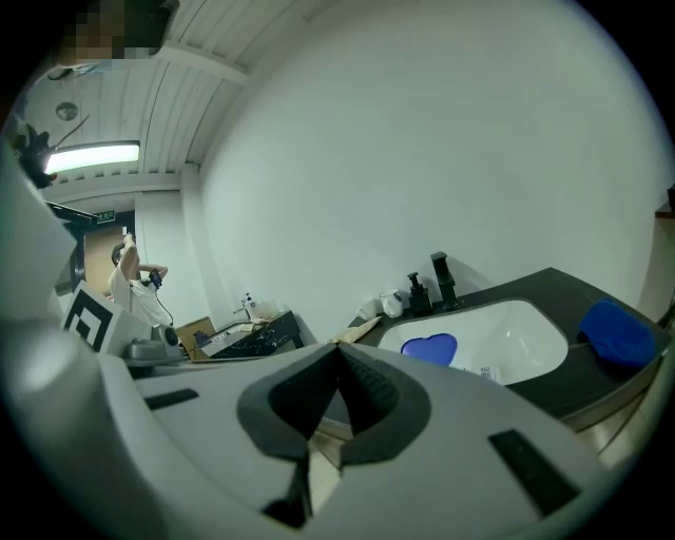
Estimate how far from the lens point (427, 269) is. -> 52.6 centimetres
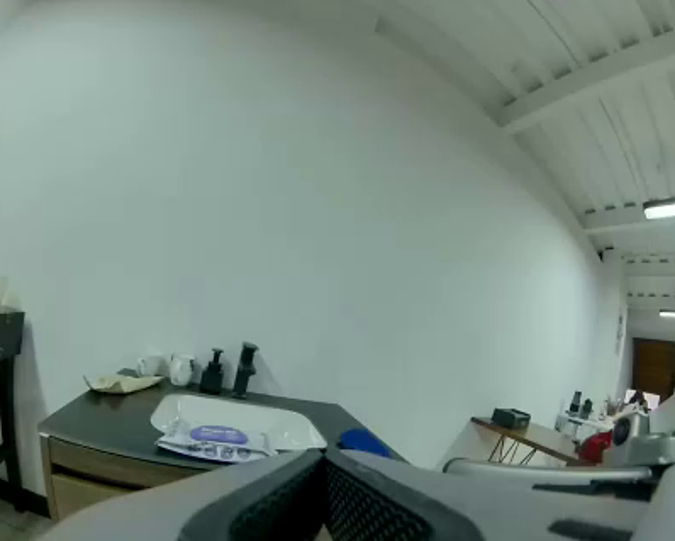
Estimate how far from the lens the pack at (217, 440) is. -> 36.9 centimetres
